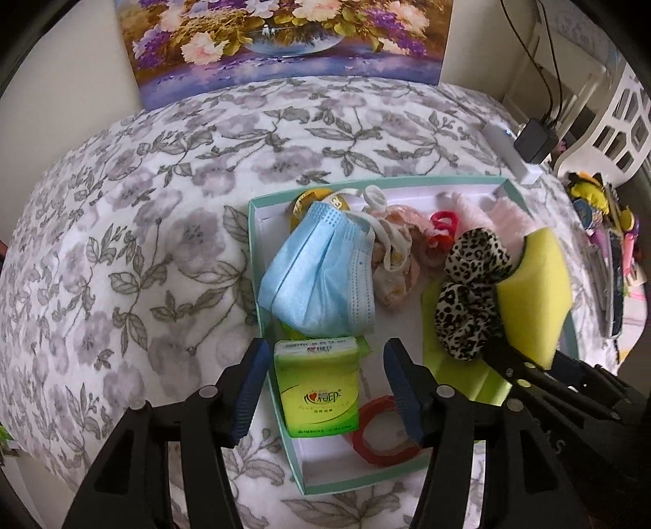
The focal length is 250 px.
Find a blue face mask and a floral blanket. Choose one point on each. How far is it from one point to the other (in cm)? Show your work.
Blue face mask: at (317, 283), depth ≈ 14.9 cm
Floral blanket: at (127, 294), depth ≈ 19.5 cm
Gap across the image ≈ 19.5 cm
Depth gap = 19.5 - 14.9 = 4.6 cm
Straight-line distance = √(gap across the image² + depth gap²) = √(19.5² + 4.6²) = 20.0 cm
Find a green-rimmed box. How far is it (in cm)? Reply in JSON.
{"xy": [326, 465], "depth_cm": 14.9}
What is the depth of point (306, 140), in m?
0.27
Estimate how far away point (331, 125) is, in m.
0.28
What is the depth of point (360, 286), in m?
0.15
